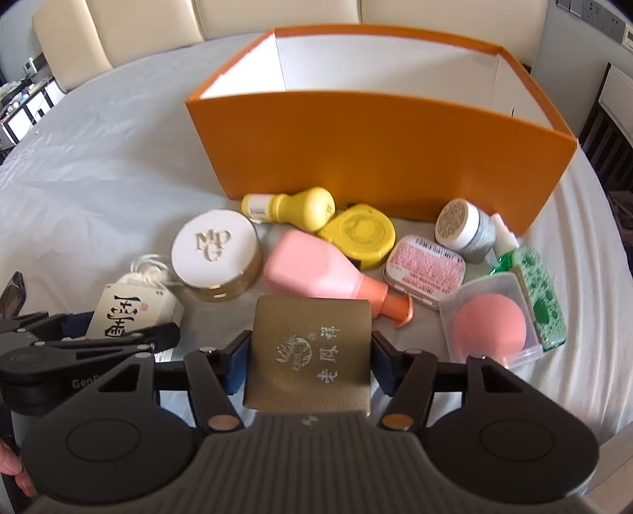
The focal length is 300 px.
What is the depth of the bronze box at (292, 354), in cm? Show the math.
Real size ~ 5.0 cm
Edge pixels: (250, 352), (369, 358)
Size in pixels = sqrt((369 - 250)**2 + (358 - 352)**2) = 119 px
Distance = focal length * real size / size in pixels = 300 * 5.0 / 119 = 12.6 cm
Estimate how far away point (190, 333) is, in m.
0.219
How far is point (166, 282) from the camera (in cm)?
23.1
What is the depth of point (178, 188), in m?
0.313
